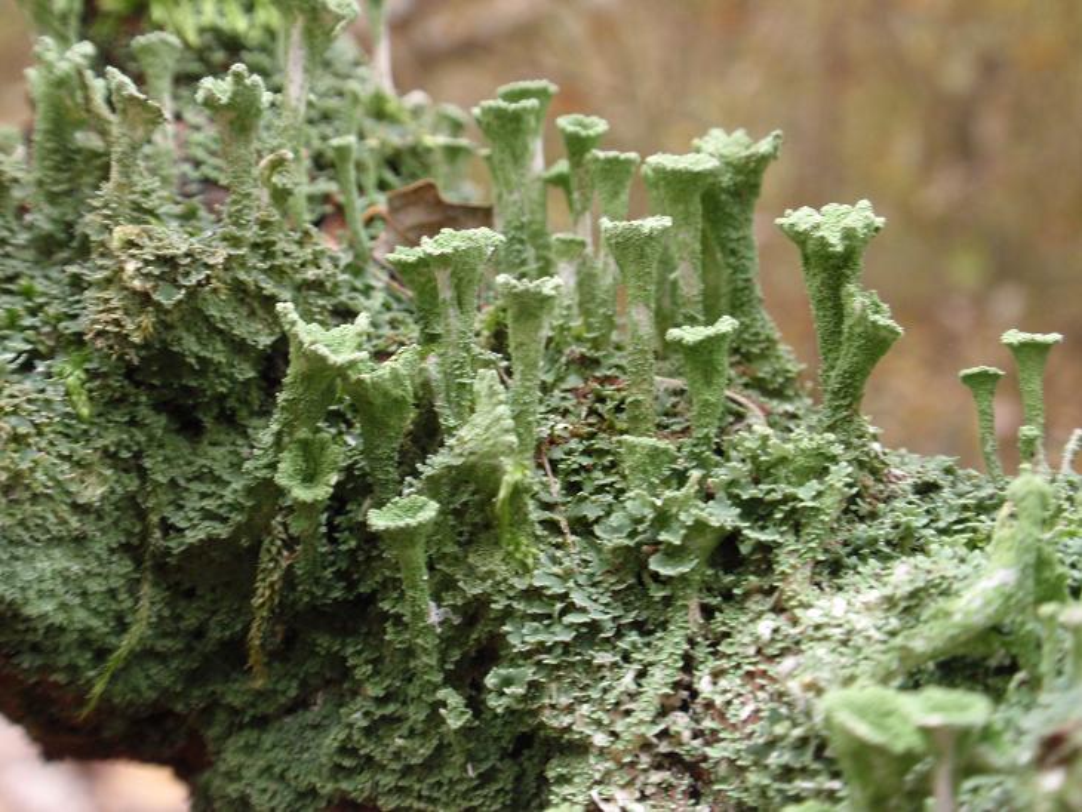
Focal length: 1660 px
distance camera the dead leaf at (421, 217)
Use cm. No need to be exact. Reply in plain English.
Along the camera's viewing axis, the dead leaf at (421, 217) is 14 centimetres out.
